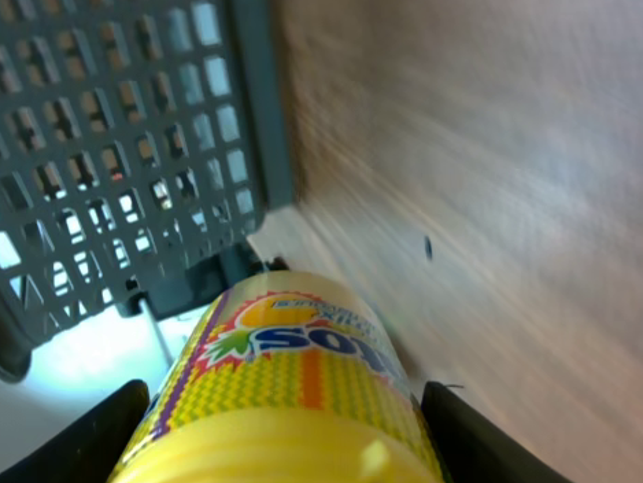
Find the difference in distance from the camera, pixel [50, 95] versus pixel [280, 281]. Pixel [50, 95] sits 158 mm further back.
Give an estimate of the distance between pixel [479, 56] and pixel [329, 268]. Looks like 251 mm.
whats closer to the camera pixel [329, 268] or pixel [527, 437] Pixel [527, 437] is nearer.
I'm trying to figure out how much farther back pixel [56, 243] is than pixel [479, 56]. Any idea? Pixel [56, 243] is farther by 117 mm.
